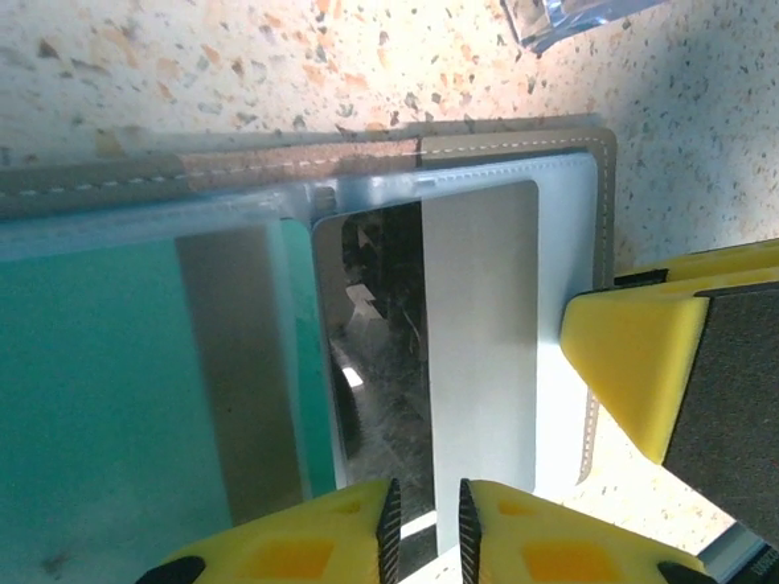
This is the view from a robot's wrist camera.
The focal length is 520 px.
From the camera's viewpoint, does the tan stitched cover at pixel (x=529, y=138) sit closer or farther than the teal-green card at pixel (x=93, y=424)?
farther
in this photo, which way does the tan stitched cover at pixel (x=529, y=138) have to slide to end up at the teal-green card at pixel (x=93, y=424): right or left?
left
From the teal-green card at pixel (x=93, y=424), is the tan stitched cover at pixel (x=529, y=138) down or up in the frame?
up
